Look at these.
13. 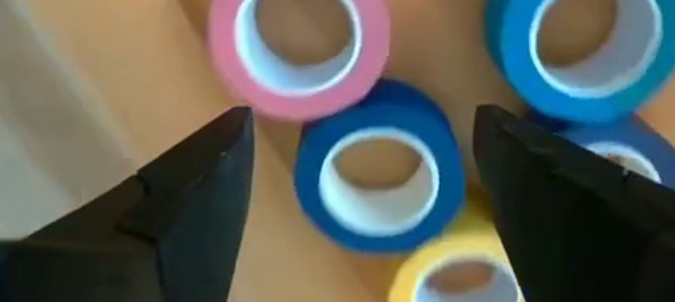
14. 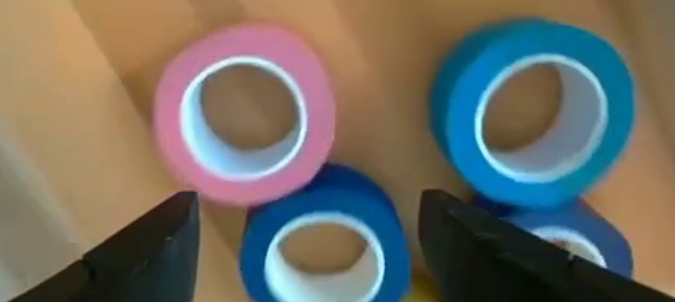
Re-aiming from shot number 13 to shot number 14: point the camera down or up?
Up.

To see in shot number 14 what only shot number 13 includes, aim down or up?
Down.

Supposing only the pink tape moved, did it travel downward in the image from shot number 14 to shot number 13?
No.

